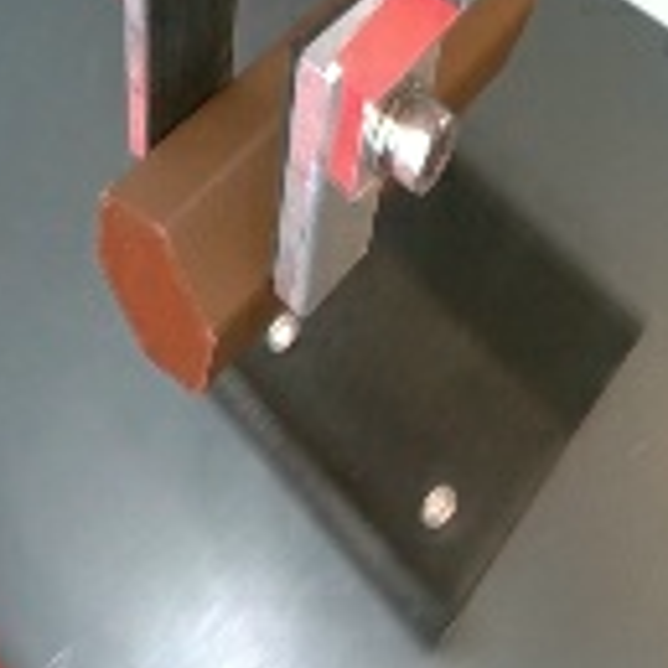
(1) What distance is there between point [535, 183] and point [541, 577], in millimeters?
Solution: Estimated: 114 millimeters.
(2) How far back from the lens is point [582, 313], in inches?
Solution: I'd say 11 inches.
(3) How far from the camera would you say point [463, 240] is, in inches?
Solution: It's 12 inches away.
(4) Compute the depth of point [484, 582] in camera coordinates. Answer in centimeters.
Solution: 30 centimeters or so.
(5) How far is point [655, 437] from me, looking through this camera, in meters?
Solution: Roughly 0.31 meters from the viewpoint.
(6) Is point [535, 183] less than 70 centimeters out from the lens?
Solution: yes
